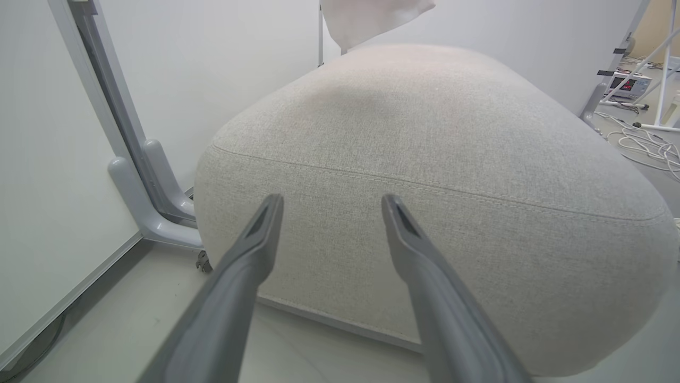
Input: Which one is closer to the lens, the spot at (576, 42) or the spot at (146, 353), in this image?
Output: the spot at (146, 353)
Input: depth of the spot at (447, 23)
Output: 116.2 cm
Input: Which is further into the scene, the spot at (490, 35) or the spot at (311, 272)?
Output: the spot at (490, 35)
